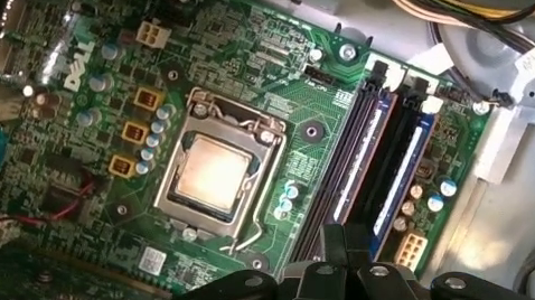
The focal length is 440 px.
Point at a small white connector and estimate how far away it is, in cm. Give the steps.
Position in the image: (153, 36)
Edges: (138, 30), (167, 40)
Apparent size = sqrt((167 - 138)^2 + (40 - 30)^2) = 31 px
Real size ≈ 1.5 cm
Depth = focal length * real size / apparent size = 440 * 1.5 / 31 = 21.3 cm
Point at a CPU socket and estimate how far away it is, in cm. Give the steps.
Position in the image: (225, 157)
Edges: (201, 229), (242, 105)
Apparent size = sqrt((242 - 201)^2 + (229 - 105)^2) = 131 px
Real size ≈ 6.7 cm
Depth = focal length * real size / apparent size = 440 * 6.7 / 131 = 22.5 cm
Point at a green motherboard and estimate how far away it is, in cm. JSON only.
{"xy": [143, 64], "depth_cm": 22.1}
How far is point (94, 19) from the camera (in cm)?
22.0
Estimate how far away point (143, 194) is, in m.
0.23
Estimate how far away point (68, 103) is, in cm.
22.4
